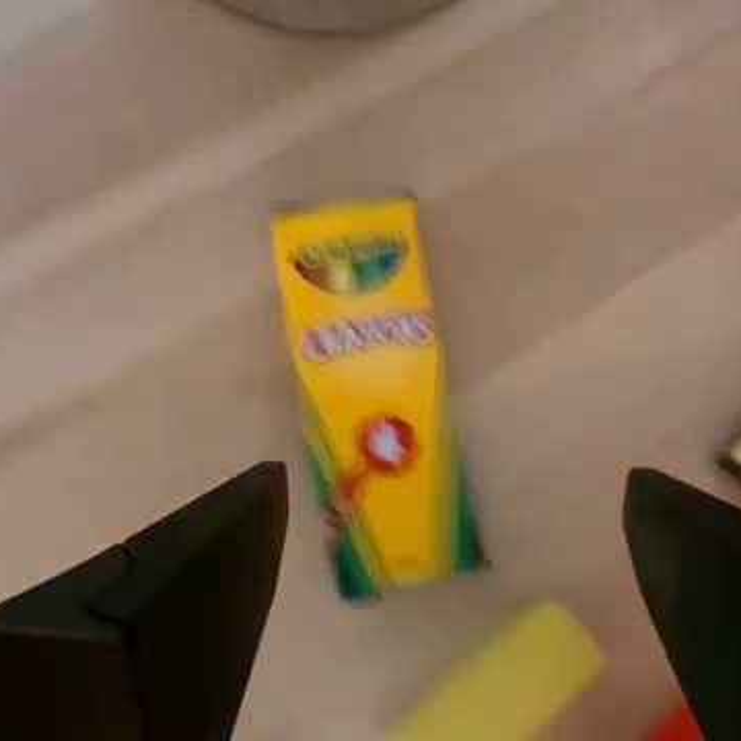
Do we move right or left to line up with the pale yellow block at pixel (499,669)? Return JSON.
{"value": "right"}
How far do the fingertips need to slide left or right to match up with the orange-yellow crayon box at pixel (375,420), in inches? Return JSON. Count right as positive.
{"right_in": -0.6}
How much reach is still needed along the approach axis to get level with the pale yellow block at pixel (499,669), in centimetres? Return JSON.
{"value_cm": 3.8}
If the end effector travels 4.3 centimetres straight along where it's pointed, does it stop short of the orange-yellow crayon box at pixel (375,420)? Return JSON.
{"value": true}
